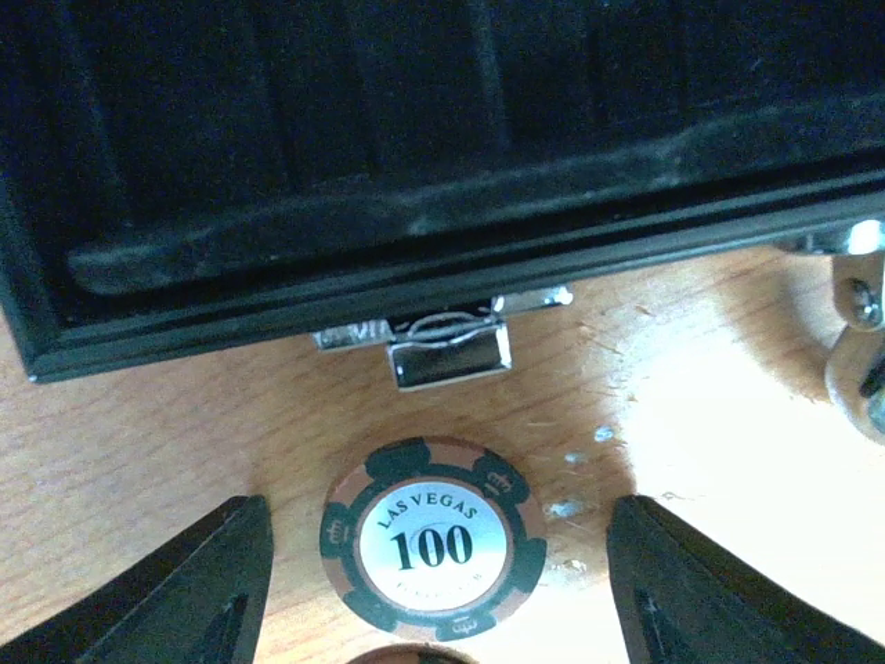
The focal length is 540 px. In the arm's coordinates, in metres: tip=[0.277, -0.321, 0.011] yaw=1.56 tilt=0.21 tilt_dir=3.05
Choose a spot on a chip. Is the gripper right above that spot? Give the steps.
Chip: pixel (434, 545)
Spot straight below the gripper: (441, 529)
Gap right in the picture ~ -0.001 m
Gap up in the picture ~ -0.003 m
Picture right, in the arm's axes = (cos(yaw), sin(yaw)) = (cos(1.56), sin(1.56)) = (0.011, 1.000)
Picture up, in the arm's axes = (-sin(yaw), cos(yaw)) = (-1.000, 0.011)
Move = gap right * picture right + gap up * picture up = -0.001 * (0.011, 1.000) + (-0.003) * (-1.000, 0.011) = (0.003, -0.001) m
Goal = tip + move = (0.277, -0.321) + (0.003, -0.001) = (0.280, -0.322) m
Length of the move = sqrt(0.003**2 + (-0.001)**2) = 0.003 m
Lined up (within 0.02 m)? 0.003 < 0.02, so yes
